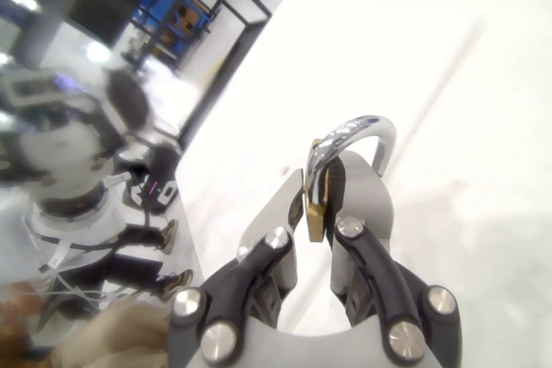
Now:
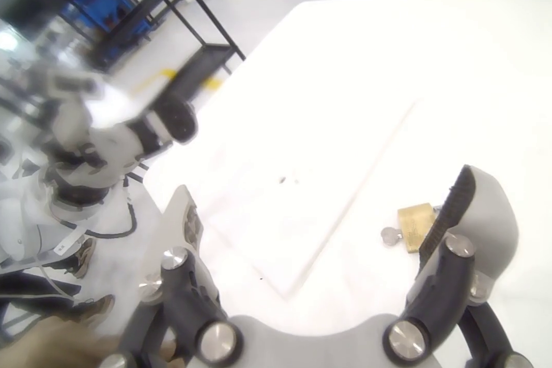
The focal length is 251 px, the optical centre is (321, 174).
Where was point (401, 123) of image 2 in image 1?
[453, 68]
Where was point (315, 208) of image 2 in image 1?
hidden
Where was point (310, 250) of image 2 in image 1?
[309, 275]
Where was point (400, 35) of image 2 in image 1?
out of view
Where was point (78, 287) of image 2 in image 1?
[160, 264]
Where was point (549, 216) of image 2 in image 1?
out of view
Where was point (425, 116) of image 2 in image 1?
[497, 50]
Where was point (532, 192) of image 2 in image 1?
out of view
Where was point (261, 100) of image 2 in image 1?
[275, 69]
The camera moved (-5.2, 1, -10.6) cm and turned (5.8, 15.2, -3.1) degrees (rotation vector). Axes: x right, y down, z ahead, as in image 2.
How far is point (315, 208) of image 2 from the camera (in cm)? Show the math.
In image 1: hidden, so can't triangulate
Depth ≈ 30.9 cm
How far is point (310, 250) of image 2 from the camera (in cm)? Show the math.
In image 1: (309, 275)
Lens distortion: small
Without the rotation = (309, 275) rotated by (-5.8, -15.2, 3.1) degrees = (230, 310)
Shift in x = 230 - 310 = -80 px
Pixels from centre = 230 - 321 = -91 px
Depth = (focal length × move right - pixels from centre × move ahead) / shift = (251 × (-5.2) - (-91) × (-10.6)) / (-80) = (-1305.2 - 964.6) / (-80) = -2269.8 / (-80) = 28.4 cm
